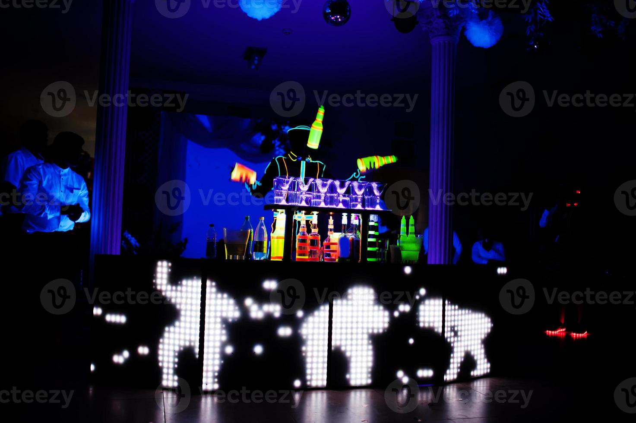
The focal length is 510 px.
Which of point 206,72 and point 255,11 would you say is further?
point 206,72

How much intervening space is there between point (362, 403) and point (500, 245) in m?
6.33

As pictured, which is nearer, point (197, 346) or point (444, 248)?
point (197, 346)

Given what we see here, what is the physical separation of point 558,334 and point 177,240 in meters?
6.43

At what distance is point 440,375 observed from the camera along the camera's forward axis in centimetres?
399

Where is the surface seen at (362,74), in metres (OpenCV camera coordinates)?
(0.80, -2.45, 9.12)

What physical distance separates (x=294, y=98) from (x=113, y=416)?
827 centimetres

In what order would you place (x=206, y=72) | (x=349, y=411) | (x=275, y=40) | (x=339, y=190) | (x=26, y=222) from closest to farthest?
1. (x=349, y=411)
2. (x=339, y=190)
3. (x=26, y=222)
4. (x=275, y=40)
5. (x=206, y=72)

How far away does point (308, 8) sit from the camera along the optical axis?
6.31 m

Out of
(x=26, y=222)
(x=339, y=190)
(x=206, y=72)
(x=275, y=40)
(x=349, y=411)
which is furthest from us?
(x=206, y=72)

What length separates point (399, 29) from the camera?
5.34 meters

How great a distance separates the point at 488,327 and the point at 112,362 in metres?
3.00

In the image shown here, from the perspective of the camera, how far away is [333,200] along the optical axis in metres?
3.99

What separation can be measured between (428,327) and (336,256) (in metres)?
0.90

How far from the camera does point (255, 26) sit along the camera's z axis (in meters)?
6.97

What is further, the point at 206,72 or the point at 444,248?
the point at 206,72

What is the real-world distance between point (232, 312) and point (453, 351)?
5.93 ft

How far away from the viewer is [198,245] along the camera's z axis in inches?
377

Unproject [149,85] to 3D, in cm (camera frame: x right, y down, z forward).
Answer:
(-321, -241, 970)

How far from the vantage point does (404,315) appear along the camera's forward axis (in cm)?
390

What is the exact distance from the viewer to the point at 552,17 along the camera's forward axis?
5.52 metres

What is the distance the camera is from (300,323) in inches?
144

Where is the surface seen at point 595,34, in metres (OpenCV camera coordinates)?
(3.02, -1.93, 5.54)
